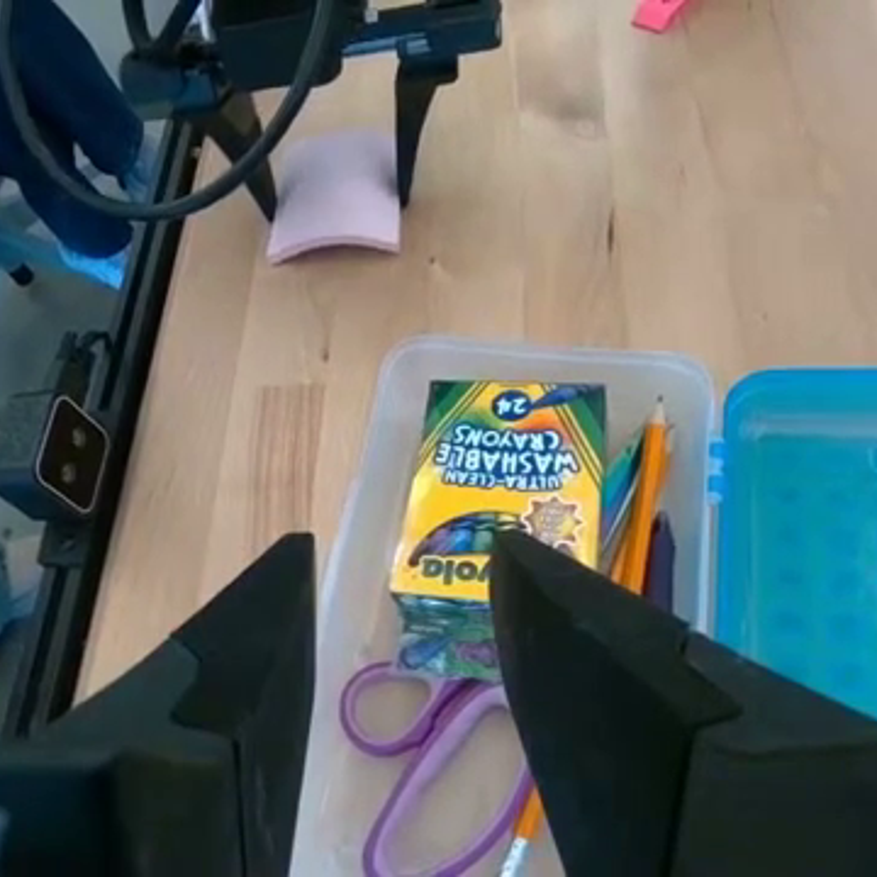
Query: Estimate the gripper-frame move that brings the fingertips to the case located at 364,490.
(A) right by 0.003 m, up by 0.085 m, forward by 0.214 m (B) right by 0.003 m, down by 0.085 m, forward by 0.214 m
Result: B
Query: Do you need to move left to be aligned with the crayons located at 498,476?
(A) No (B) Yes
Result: A
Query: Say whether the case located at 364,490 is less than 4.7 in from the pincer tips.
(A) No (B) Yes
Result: A
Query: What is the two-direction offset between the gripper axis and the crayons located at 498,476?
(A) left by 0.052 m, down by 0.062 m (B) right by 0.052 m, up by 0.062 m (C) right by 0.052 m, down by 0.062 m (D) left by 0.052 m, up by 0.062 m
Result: C
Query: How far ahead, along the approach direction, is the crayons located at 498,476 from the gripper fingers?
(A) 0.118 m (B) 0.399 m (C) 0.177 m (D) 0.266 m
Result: C
